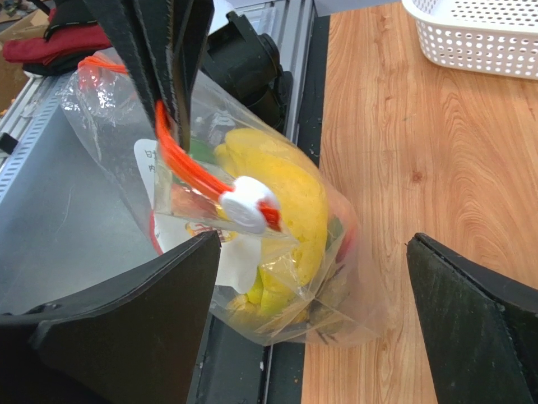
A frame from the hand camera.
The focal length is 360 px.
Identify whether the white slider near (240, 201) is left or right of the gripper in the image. I'd say left.
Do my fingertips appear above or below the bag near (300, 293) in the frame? The fingertips appear above the bag near (300, 293) in the frame.
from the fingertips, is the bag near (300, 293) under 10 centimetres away yes
